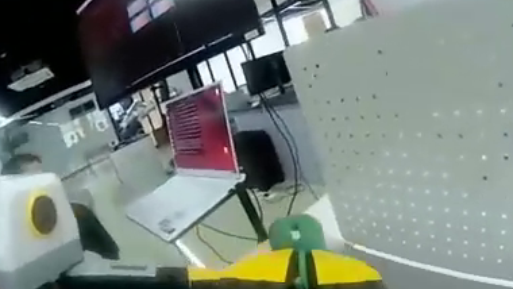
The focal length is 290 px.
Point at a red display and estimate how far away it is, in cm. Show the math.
Position in the image: (200, 133)
Edges: (191, 93), (207, 170)
Size in pixels = sqrt((207 - 191)^2 + (170 - 93)^2) = 79 px
Real size: about 22.2 cm
Distance from the camera = focal length * real size / size in pixels = 290 * 22.2 / 79 = 81.5 cm
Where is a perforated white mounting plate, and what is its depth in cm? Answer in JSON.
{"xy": [512, 133], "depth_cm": 22.5}
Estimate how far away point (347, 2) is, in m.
3.73
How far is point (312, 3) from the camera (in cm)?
417.2
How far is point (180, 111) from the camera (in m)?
0.83
